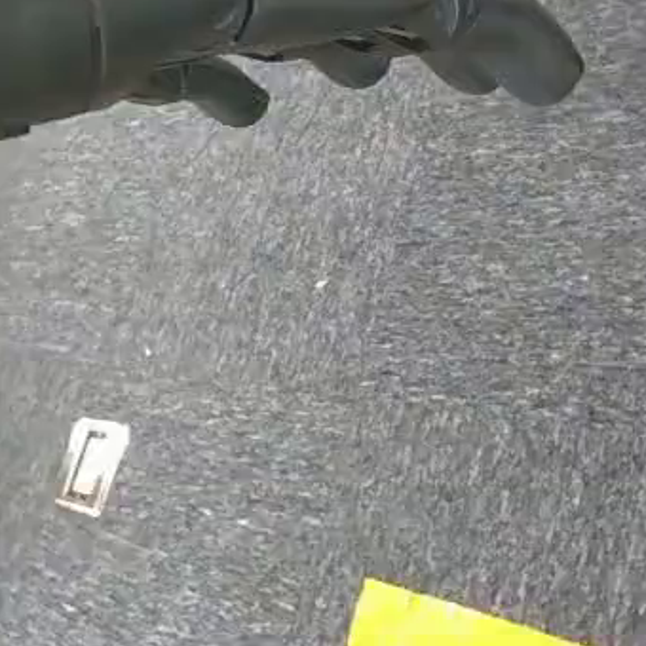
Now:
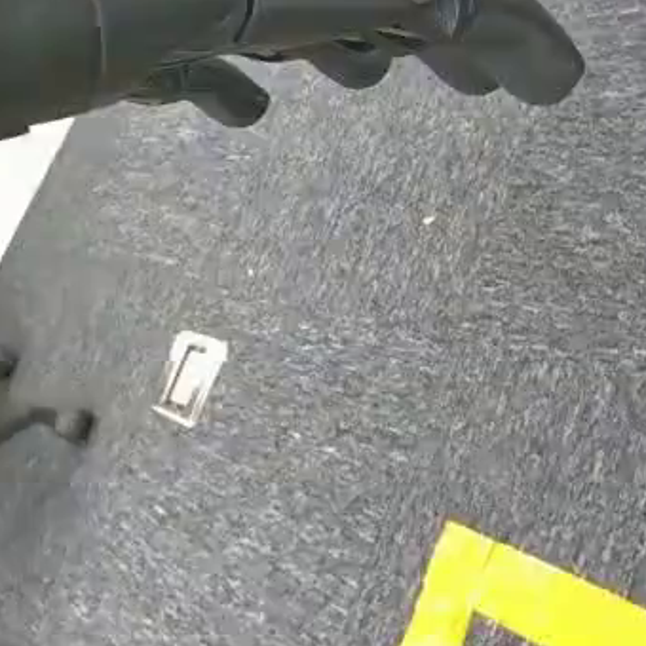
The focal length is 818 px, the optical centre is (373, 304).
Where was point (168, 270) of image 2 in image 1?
[61, 358]
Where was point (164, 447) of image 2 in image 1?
[70, 541]
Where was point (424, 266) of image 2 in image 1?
[321, 330]
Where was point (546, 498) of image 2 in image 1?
[458, 544]
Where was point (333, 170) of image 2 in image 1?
[223, 243]
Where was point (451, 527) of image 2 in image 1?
[370, 584]
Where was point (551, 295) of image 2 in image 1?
[444, 345]
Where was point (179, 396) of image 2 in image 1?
[82, 485]
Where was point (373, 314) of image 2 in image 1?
[274, 381]
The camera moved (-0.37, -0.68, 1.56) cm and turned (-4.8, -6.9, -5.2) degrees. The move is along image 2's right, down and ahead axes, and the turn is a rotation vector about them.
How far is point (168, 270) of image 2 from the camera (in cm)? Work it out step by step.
In image 1: (61, 358)
Lens distortion: small
With the camera's turn undone = (61, 358) rotated by (4.8, 6.9, 5.2) degrees = (169, 266)
Parallax in y = 266 - 270 = -4 px, too small to triangulate
Estimated depth ≈ 111.2 cm
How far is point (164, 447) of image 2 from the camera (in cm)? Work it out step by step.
In image 1: (70, 541)
Lens distortion: small
With the camera's turn undone = (70, 541) rotated by (4.8, 6.9, 5.2) degrees = (166, 439)
Parallax in y = 439 - 447 = -8 px, too small to triangulate
Estimated depth ≈ 97.1 cm
